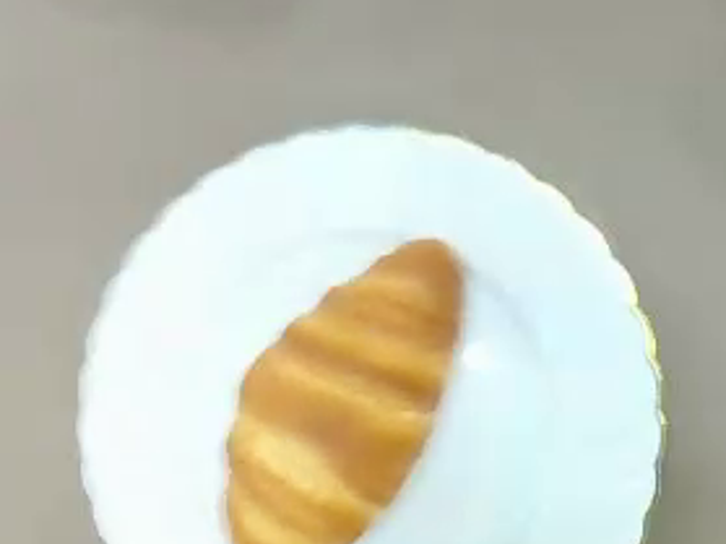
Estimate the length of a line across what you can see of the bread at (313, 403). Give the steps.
Real span ≈ 6.5 cm
Edge pixels: (246, 378), (424, 445)
Apparent span = √((424 - 246)² + (445 - 378)²) = 190 px
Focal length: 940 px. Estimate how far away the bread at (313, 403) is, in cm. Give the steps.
Depth = focal length × real span / apparent span = 940 × 6.5 / 190 = 32.2 cm
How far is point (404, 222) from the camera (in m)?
0.340
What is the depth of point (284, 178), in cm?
34.2
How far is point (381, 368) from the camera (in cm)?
31.5
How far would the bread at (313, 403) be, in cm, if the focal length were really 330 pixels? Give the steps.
Depth = focal length × real span / apparent span = 330 × 6.5 / 190 = 11.3 cm
